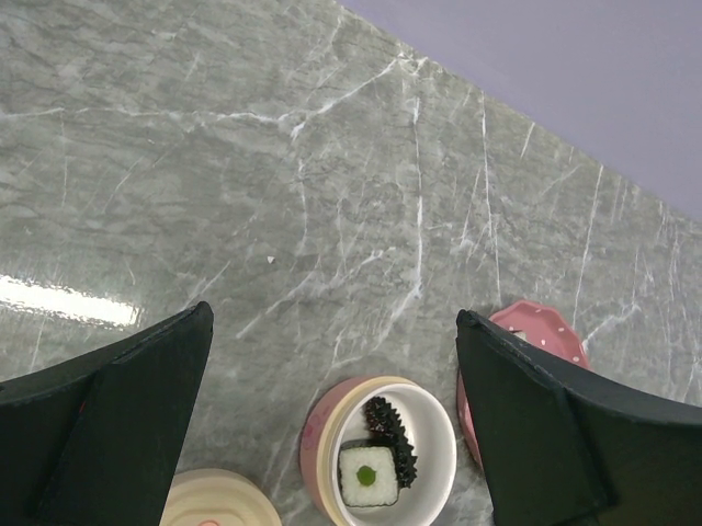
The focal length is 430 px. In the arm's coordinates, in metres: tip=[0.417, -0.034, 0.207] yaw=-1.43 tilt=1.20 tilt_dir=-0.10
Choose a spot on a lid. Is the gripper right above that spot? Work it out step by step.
Lid: pixel (205, 498)
Spot straight below the gripper: (207, 345)
Offset right in the picture ≈ 0.004 m
Offset up in the picture ≈ -0.099 m
Picture right, in the arm's axes = (cos(yaw), sin(yaw)) = (cos(-1.43), sin(-1.43)) = (0.140, -0.990)
Picture up, in the arm's axes = (-sin(yaw), cos(yaw)) = (0.990, 0.140)
Move = offset right × picture right + offset up × picture up = 0.004 × (0.140, -0.990) + (-0.099) × (0.990, 0.140) = (-0.097, -0.018) m
New position = tip + move = (0.417, -0.034) + (-0.097, -0.018) = (0.320, -0.052) m
Distance to move = √((-0.097)² + (-0.018)²) = 0.099 m
Lined up (within 0.02 m)? 0.099 ≥ 0.02, so no
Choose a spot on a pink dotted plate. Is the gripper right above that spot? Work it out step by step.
Pink dotted plate: pixel (550, 333)
Spot straight below the gripper: (207, 345)
Offset right in the picture ≈ 0.367 m
Offset up in the picture ≈ 0.027 m
Picture right, in the arm's axes = (cos(yaw), sin(yaw)) = (cos(-1.43), sin(-1.43)) = (0.140, -0.990)
Picture up, in the arm's axes = (-sin(yaw), cos(yaw)) = (0.990, 0.140)
Move = offset right × picture right + offset up × picture up = 0.367 × (0.140, -0.990) + 0.027 × (0.990, 0.140) = (0.078, -0.360) m
New position = tip + move = (0.417, -0.034) + (0.078, -0.360) = (0.495, -0.394) m
Distance to move = √(0.078² + (-0.360)²) = 0.368 m
Lined up (within 0.02 m)? 0.368 ≥ 0.02, so no
